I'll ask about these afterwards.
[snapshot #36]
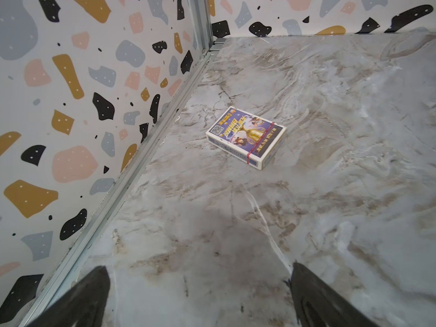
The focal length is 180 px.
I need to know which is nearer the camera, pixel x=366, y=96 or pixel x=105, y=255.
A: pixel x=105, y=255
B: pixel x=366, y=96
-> A
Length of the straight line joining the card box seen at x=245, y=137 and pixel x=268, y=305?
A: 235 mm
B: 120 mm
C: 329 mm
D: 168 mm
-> D
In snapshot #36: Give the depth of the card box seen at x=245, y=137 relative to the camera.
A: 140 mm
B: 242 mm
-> B
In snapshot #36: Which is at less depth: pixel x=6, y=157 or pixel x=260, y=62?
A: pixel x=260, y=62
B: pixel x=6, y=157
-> B
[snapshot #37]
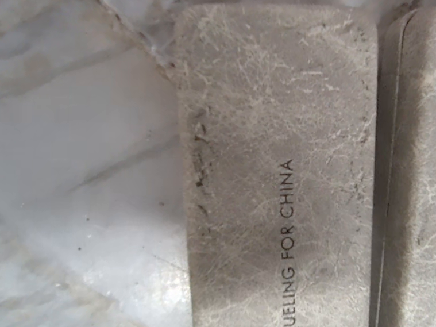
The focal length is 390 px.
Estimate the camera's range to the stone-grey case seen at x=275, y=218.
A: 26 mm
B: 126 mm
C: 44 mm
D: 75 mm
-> B
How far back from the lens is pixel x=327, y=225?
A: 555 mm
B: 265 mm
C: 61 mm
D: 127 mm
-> D
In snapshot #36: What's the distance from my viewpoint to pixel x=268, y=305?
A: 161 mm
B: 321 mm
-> A
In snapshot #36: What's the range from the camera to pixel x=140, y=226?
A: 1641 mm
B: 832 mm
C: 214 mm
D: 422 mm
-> C
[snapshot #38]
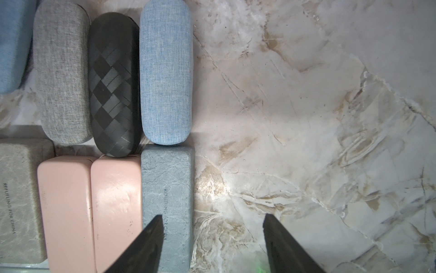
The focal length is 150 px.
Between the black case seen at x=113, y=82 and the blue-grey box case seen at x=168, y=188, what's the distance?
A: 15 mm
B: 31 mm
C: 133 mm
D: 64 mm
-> C
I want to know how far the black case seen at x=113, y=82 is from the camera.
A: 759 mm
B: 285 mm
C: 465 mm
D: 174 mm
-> D
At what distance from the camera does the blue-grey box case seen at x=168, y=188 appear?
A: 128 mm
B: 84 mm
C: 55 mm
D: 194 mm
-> D
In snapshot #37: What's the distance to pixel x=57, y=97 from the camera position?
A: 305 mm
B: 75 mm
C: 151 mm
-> C
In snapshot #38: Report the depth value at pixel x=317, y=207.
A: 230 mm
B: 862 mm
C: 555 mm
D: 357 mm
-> A
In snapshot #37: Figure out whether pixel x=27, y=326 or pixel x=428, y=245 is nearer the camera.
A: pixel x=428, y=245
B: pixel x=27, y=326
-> A
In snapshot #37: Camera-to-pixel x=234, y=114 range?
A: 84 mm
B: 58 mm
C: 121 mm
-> C
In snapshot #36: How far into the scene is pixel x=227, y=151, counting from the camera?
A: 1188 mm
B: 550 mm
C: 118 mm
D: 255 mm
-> D
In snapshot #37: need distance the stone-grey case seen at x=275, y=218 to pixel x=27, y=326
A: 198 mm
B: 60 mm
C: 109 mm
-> C
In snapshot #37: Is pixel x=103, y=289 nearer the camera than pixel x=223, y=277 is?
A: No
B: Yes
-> A
